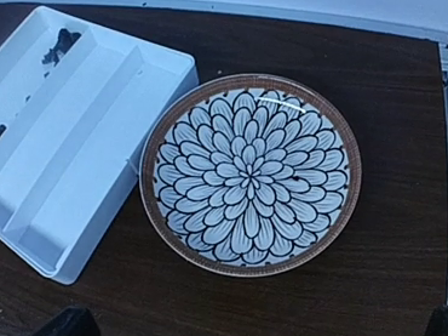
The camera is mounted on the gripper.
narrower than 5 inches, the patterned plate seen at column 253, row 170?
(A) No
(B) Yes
A
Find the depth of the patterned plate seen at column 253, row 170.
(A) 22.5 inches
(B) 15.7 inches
B
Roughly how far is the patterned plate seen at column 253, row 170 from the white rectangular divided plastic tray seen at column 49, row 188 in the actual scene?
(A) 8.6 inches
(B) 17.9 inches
A
